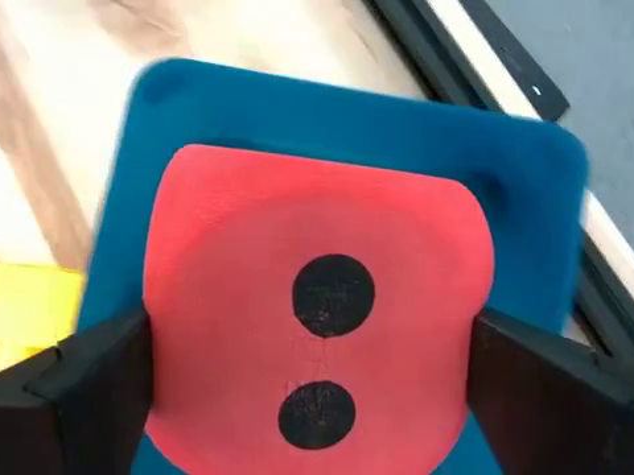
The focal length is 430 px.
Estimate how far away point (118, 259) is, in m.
0.189
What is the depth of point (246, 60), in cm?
25.2
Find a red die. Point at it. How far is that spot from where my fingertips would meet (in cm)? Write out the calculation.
Where the fingertips would meet: pixel (310, 314), depth ≈ 10.9 cm
Red die: pixel (317, 329), depth ≈ 8.9 cm
Ahead = object depth - fingertip depth = 8.9 - 10.9 = -2.0 cm
Right of the fingertips ≈ 0.0 cm
Down from the fingertips ≈ 0.0 cm
Straight-line distance = sqrt(ahead^2 + right^2 + down^2) = sqrt((-2.0)^2 + 0.0^2 + 0.0^2) = 2.0 cm
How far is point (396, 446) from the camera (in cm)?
9.4
